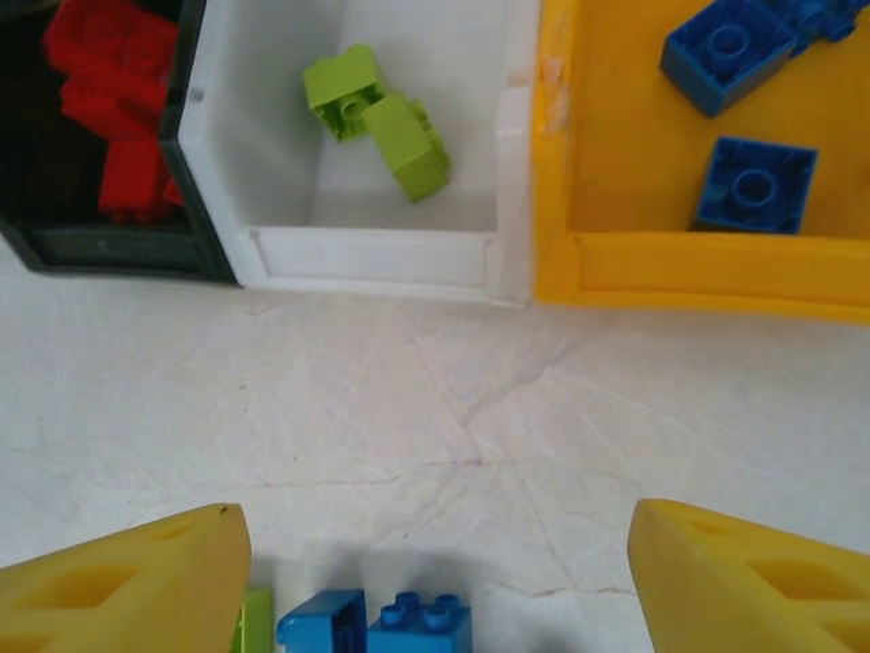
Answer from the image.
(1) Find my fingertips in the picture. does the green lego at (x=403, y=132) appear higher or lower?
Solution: Higher
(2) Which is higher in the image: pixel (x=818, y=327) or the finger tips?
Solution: Pixel (x=818, y=327)
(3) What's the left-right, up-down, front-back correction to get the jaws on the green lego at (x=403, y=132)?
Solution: 12 mm left; 49 mm up; 155 mm forward
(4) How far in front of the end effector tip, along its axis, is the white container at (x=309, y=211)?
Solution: 181 mm
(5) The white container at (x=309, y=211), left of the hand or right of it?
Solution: Left
